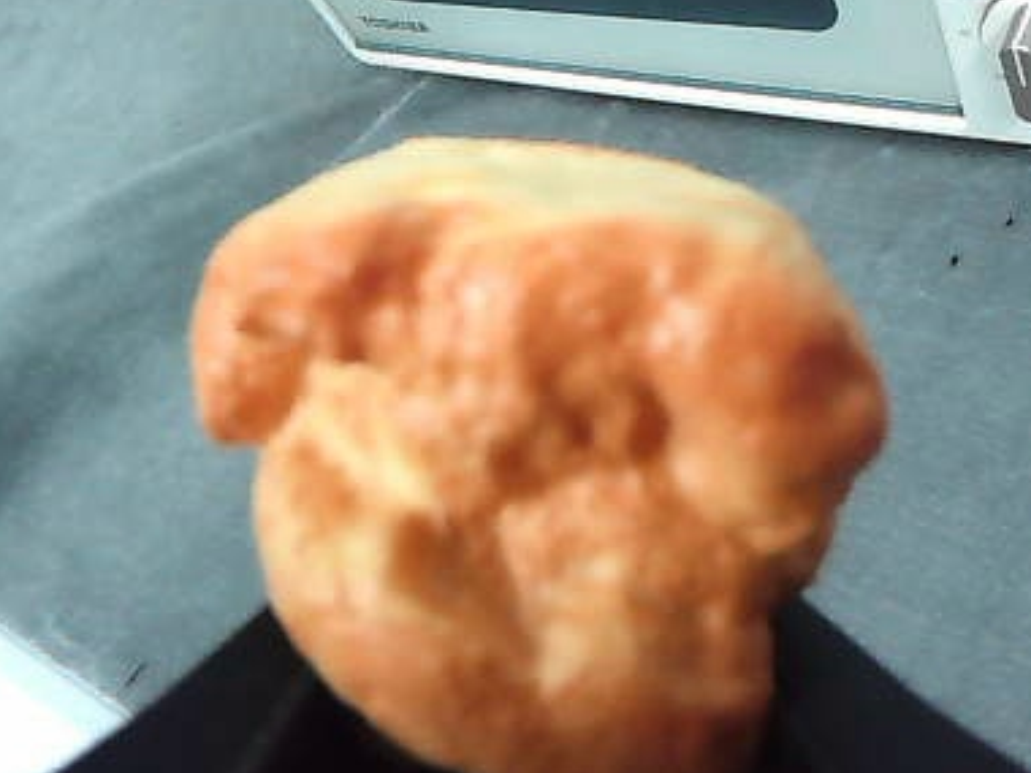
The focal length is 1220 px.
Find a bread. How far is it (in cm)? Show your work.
Location: (557, 386)
Edge pixels: (193, 321), (811, 573)
Span in the image = √((811 − 193)² + (573 − 321)²) = 667 px
True span ≈ 4.8 cm
Depth = focal length × true span / span in the image = 1220 × 4.8 / 667 = 8.8 cm
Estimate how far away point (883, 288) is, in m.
0.418
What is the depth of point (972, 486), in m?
0.365
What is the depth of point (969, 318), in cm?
39.8
